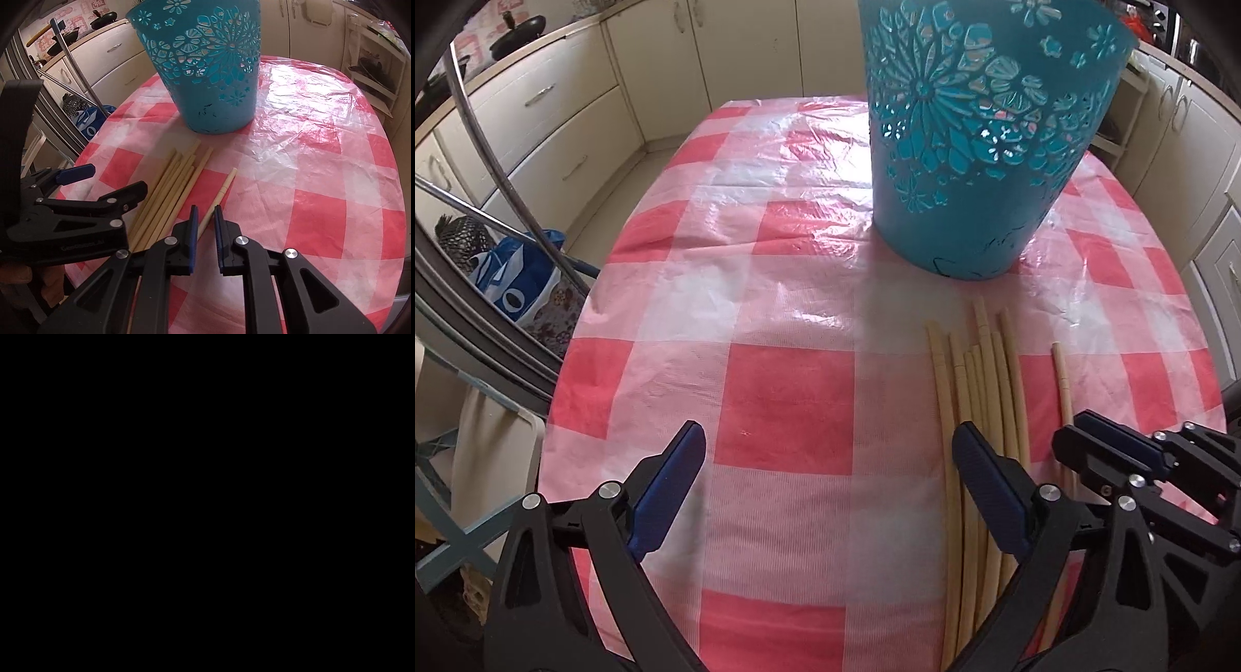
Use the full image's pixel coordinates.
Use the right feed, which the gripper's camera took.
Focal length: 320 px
Compare the depth of the spot at (706, 362) and the teal plastic basket at (978, 139). Which is farther?
Options: the teal plastic basket at (978, 139) | the spot at (706, 362)
the spot at (706, 362)
Compare the depth of the spot at (788, 473) and the spot at (852, 138). Which is farther?
Options: the spot at (788, 473) | the spot at (852, 138)
the spot at (852, 138)
Compare the depth of the worktop at (787, 404) and the spot at (640, 94). Which is farther?
Options: the spot at (640, 94) | the worktop at (787, 404)
the spot at (640, 94)
Compare the depth of the spot at (847, 466) and the spot at (562, 320). Which is farther?
Options: the spot at (847, 466) | the spot at (562, 320)
the spot at (562, 320)
Give me the depth of the spot at (836, 243).
Options: 3.9 cm | 10.7 cm | 6.4 cm | 17.6 cm
17.6 cm
How much is the distance from the worktop at (787, 404) to the spot at (562, 320)?
Options: 44.3 cm | 88.8 cm | 31.3 cm | 62.7 cm
62.7 cm
distance the teal plastic basket at (978, 139) and the spot at (852, 138)
Options: 18.7 cm | 37.8 cm | 76.4 cm | 9.2 cm
18.7 cm
